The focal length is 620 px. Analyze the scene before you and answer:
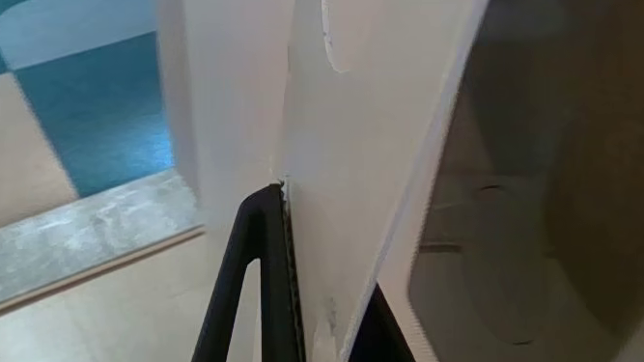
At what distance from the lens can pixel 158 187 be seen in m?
1.482

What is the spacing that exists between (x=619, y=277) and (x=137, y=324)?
1.179 metres

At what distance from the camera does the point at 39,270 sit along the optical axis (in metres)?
1.260

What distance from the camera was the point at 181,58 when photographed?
43.89 inches

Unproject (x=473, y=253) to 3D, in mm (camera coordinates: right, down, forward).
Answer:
(37, 19, 163)

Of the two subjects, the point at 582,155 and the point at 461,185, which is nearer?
the point at 582,155

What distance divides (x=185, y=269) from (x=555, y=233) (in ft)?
4.043

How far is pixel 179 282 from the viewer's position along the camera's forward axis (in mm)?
1275

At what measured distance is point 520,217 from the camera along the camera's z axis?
14.3cm

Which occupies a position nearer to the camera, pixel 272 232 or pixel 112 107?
pixel 272 232

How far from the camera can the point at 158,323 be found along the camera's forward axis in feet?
3.917

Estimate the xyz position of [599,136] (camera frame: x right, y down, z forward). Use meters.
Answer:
(0.048, -0.007, 0.121)

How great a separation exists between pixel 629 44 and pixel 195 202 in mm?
1379

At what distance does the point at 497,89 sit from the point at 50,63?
203.5 centimetres

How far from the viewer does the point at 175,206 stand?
1.439m

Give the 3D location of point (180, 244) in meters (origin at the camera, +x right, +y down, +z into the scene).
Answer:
(-0.320, 0.142, 1.357)

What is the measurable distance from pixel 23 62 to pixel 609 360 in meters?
2.115

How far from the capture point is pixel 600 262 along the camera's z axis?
0.404 ft

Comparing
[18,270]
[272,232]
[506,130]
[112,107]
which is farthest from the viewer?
[112,107]

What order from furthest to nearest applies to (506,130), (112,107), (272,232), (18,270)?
(112,107)
(18,270)
(506,130)
(272,232)

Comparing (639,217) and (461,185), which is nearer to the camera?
(639,217)

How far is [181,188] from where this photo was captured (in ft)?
4.876

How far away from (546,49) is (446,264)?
2.63 inches
